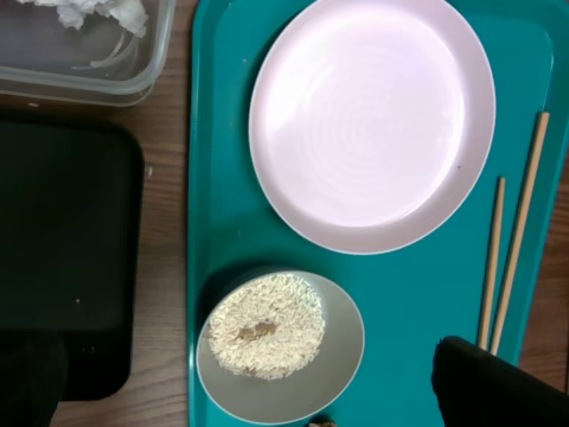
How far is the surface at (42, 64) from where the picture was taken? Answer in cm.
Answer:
22.6
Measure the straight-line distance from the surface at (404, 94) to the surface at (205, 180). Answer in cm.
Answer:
16.0
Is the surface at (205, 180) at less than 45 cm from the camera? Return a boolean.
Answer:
True
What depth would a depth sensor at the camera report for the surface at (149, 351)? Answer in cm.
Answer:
29.3
